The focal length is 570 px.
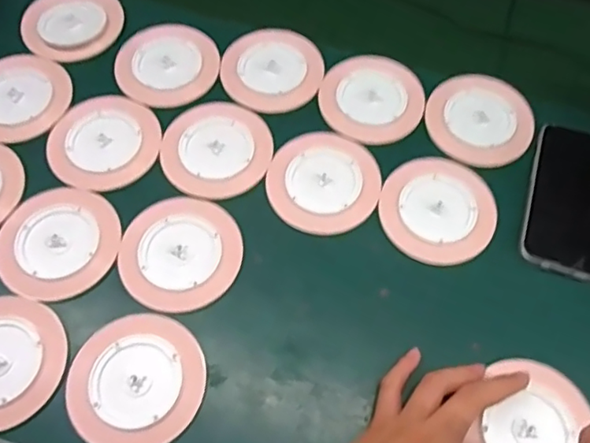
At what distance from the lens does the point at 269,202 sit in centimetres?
50.0

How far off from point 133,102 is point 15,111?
0.361ft

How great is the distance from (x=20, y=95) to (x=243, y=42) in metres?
0.222

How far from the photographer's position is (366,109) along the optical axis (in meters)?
0.545

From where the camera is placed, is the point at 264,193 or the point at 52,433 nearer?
the point at 52,433

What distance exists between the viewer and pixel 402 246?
48.3 centimetres

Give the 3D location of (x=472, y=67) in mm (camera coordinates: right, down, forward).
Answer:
(188, -164, 595)

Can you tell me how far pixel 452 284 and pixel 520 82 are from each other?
0.237m

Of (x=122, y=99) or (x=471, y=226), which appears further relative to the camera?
(x=122, y=99)

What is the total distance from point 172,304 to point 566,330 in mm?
317

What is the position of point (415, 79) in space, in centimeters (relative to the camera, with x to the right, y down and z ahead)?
(12.0, -14.2, 56.1)

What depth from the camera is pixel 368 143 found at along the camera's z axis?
1.732 feet

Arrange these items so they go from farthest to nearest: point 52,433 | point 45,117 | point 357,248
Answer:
point 45,117
point 357,248
point 52,433

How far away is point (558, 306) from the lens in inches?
18.01

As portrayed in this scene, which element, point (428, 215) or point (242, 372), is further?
point (428, 215)

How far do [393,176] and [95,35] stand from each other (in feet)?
1.113

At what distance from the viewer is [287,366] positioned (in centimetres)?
44.3

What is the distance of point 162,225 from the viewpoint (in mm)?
491

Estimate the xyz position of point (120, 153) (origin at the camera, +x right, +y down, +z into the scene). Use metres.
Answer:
(-0.160, -0.062, 0.523)

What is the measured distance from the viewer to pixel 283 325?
0.457 meters

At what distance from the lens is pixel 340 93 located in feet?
1.814

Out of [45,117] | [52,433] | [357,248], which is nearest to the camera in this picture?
[52,433]

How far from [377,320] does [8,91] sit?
1.348ft
